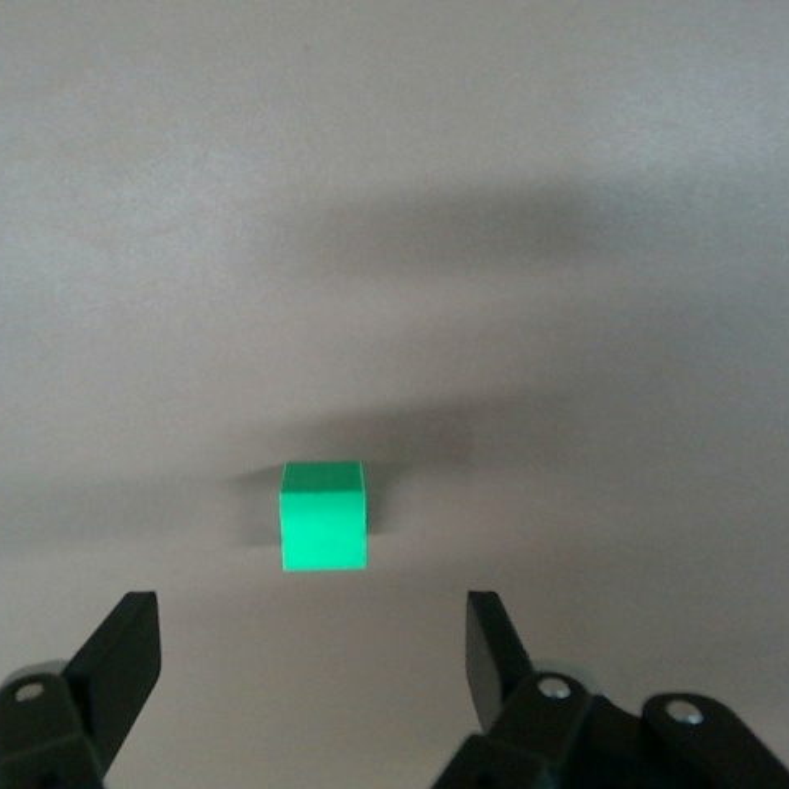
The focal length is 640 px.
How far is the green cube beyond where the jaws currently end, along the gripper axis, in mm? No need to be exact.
89 mm

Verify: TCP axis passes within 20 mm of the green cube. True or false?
True

